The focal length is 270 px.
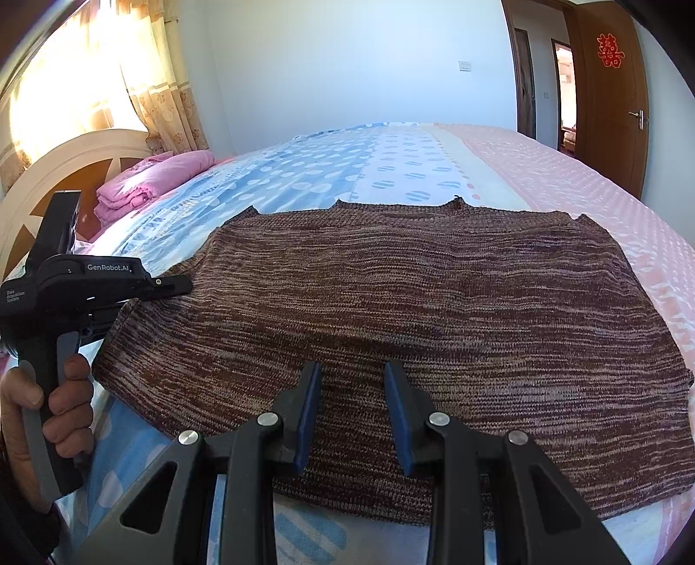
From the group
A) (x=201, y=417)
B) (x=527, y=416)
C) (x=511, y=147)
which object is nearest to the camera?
(x=527, y=416)

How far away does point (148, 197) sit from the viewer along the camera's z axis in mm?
825

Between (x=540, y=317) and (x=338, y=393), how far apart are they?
119mm

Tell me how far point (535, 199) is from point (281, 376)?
1.161ft

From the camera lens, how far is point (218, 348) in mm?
150

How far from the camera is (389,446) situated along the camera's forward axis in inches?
3.73

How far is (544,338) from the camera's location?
11.5 cm

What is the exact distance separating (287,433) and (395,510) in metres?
0.05

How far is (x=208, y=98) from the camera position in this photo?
1.51 metres

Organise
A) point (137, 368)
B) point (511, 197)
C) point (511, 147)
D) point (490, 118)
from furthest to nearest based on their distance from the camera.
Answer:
point (490, 118)
point (511, 147)
point (511, 197)
point (137, 368)

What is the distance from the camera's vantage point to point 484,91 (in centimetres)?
141.1

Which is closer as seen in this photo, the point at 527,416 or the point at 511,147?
the point at 527,416

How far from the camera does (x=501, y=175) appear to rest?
34.7 cm

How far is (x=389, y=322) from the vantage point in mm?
137

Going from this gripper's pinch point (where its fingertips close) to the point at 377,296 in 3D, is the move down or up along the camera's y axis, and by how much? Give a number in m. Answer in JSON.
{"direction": "up", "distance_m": 0.038}

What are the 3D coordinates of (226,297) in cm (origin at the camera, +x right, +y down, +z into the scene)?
(-9.2, -0.1, 18.4)

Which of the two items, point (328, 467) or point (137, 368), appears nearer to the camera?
point (328, 467)

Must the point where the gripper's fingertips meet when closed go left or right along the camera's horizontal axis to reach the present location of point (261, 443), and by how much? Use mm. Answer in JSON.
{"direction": "left", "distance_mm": 26}

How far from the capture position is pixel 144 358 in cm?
15.1

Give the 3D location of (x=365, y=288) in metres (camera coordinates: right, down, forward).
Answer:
(0.010, -0.007, 0.163)

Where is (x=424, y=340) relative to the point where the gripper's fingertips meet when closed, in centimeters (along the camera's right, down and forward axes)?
(3.6, -1.6, 0.1)

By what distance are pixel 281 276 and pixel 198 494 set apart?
16.5 centimetres

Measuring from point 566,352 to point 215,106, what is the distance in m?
2.60

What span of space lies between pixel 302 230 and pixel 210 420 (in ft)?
0.62

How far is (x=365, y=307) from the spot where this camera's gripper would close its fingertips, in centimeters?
3.9

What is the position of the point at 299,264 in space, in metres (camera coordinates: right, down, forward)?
(-0.040, -0.028, 0.206)

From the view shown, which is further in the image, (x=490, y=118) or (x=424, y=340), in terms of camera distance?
(x=490, y=118)
